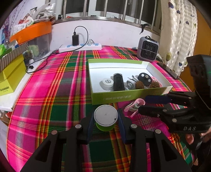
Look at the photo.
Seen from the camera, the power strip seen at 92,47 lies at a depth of 16.3 inches.
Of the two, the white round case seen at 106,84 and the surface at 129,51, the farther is the surface at 129,51.
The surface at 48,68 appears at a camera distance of 10.1 inches.
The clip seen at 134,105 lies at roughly 6.2 inches from the camera.
